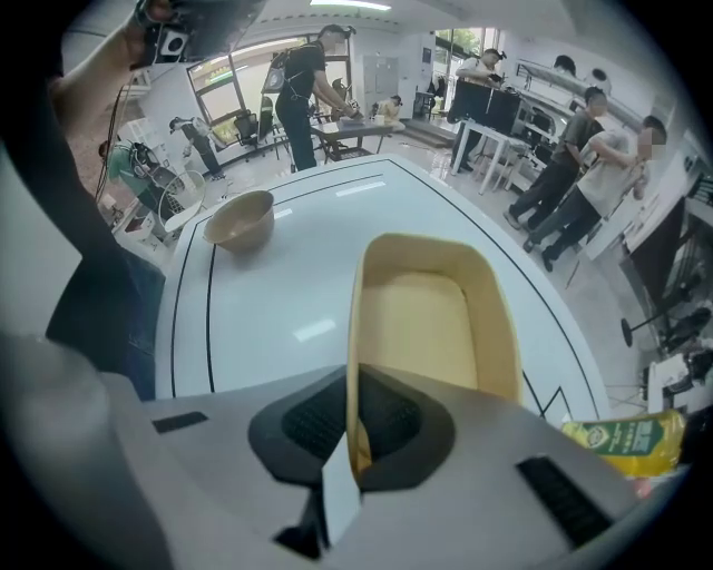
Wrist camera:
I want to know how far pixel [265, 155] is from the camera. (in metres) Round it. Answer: 2.81
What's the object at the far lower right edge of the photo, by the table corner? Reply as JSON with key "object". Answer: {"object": "yellow and green plastic packet"}
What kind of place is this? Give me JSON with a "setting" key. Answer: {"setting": "indoor lab or workshop with people working"}
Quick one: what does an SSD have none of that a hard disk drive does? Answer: moving parts
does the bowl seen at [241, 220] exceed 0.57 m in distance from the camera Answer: No
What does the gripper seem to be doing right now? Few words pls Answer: gripping the rim of a yellow bin
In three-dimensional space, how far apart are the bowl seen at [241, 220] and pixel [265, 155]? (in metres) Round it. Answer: 4.03
